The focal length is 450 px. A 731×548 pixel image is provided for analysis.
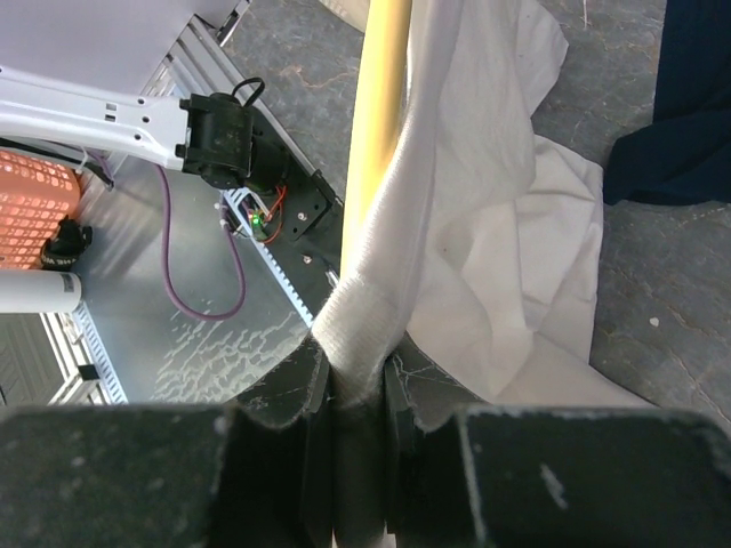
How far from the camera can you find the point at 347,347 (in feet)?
0.336

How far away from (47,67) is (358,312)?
0.731 meters

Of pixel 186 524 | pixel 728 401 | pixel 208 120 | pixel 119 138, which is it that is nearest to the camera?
pixel 186 524

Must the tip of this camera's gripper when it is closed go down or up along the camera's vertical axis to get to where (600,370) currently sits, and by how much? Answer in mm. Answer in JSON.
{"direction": "down", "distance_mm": 67}

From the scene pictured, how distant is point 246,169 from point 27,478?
18.45 inches

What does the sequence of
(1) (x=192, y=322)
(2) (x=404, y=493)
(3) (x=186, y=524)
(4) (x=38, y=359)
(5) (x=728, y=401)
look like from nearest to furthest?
1. (3) (x=186, y=524)
2. (2) (x=404, y=493)
3. (5) (x=728, y=401)
4. (1) (x=192, y=322)
5. (4) (x=38, y=359)

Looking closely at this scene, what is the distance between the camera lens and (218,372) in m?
0.597

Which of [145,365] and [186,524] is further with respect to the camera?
[145,365]

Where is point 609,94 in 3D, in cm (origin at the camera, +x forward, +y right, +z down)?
(40.0, 22.1, -16.4)

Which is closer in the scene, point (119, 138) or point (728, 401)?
point (728, 401)

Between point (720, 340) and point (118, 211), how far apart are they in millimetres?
803

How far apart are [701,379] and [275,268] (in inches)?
17.56

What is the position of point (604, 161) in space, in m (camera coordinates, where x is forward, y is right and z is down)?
(0.398, 0.216, -0.103)

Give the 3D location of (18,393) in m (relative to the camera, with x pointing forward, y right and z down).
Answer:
(0.848, -0.666, 0.227)

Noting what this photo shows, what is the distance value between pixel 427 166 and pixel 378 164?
15mm

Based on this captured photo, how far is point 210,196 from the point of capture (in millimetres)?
630

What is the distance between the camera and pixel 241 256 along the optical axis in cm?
59.3

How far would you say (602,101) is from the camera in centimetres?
40.3

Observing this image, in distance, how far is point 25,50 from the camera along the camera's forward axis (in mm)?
579

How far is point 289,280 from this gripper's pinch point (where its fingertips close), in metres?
0.413

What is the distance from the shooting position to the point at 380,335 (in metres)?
0.103

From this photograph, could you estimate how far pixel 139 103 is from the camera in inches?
16.26

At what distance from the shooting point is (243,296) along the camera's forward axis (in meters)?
0.586

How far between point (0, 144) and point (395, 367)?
774 mm

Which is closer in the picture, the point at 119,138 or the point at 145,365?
the point at 119,138

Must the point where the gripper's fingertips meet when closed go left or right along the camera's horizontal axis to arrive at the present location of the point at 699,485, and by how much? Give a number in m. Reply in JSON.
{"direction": "right", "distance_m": 0.025}

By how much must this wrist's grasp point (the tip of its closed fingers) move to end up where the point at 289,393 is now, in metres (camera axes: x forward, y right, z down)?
(-0.068, -0.012, 0.005)
